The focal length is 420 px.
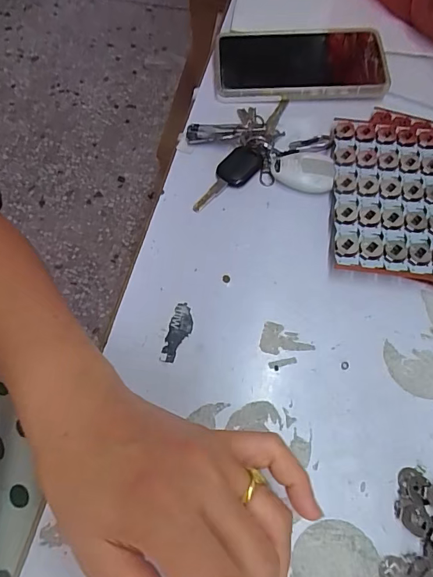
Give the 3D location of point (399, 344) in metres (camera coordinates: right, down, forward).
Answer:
(0.131, 0.040, 0.303)

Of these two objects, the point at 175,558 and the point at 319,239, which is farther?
the point at 319,239

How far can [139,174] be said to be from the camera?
1334 mm

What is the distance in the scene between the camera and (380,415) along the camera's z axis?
28.2 cm

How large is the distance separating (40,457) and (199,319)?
0.482ft

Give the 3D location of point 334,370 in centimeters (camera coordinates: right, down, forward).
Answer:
(8.3, 5.7, 29.6)

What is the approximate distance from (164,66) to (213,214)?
1.447m

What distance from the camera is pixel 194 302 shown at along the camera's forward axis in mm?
316

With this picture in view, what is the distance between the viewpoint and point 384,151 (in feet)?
1.181

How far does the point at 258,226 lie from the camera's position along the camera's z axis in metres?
0.343

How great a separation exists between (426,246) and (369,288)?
0.179ft

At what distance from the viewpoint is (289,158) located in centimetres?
36.0

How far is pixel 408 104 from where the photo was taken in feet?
1.374

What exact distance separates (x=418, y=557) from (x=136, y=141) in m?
1.375

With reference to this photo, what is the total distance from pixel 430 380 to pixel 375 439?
0.195ft

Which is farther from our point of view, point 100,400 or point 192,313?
point 192,313

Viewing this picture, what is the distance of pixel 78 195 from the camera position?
51.21 inches

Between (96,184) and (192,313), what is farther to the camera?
(96,184)

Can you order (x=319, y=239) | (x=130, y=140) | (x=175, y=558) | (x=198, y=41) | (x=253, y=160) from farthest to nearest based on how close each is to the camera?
1. (x=130, y=140)
2. (x=198, y=41)
3. (x=253, y=160)
4. (x=319, y=239)
5. (x=175, y=558)

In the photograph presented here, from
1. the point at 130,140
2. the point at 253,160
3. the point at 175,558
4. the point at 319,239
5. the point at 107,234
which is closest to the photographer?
the point at 175,558

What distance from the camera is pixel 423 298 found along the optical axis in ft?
1.049

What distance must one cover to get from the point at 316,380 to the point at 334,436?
3.8 centimetres

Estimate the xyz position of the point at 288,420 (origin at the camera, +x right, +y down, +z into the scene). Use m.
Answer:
(0.047, 0.087, 0.280)
